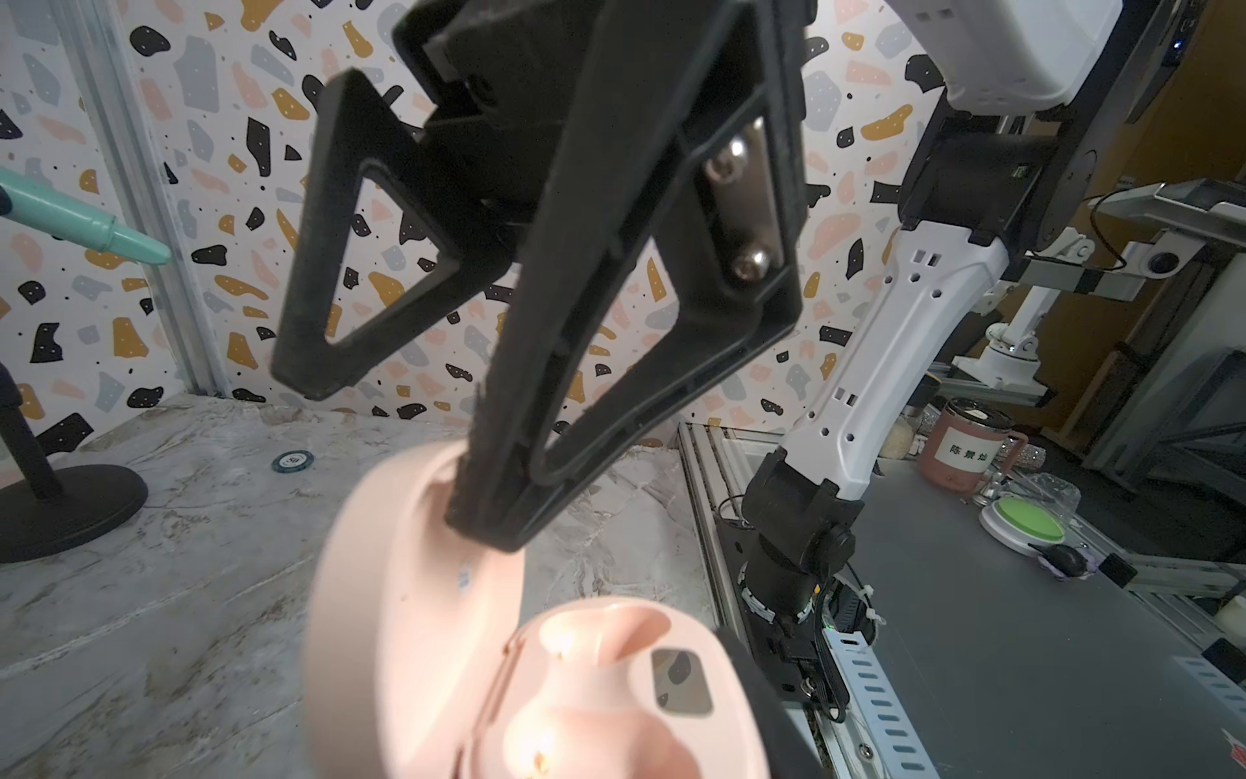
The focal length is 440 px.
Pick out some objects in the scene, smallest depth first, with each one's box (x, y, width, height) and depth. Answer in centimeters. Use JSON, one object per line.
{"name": "green and white round container", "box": [979, 496, 86, 61], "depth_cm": 55.8}
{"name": "pink mug", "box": [918, 398, 110, 95], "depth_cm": 61.6}

